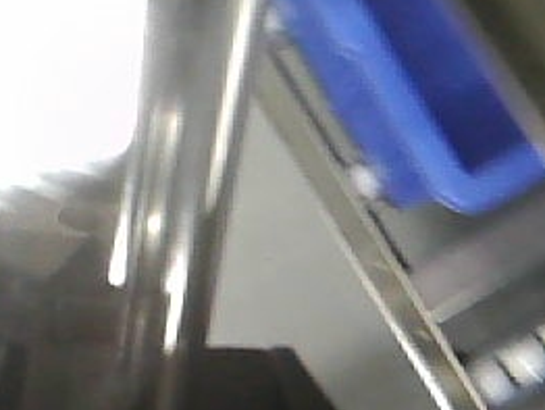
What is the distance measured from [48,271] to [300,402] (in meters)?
0.057

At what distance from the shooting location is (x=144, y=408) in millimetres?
99

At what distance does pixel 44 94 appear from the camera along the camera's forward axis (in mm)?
141

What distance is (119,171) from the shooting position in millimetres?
144

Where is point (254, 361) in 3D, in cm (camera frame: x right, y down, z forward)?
(-0.2, 1.6, 10.6)

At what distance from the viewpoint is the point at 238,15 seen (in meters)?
0.134

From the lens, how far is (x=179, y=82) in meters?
0.139

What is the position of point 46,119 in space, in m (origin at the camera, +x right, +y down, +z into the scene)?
(-0.032, -0.012, 0.142)

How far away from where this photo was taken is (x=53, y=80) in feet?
0.462

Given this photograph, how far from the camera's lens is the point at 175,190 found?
0.441 feet

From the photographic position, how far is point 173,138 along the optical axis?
138mm

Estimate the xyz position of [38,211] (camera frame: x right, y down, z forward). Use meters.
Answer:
(-0.033, 0.001, 0.144)

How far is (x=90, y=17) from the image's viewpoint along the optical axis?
139 millimetres
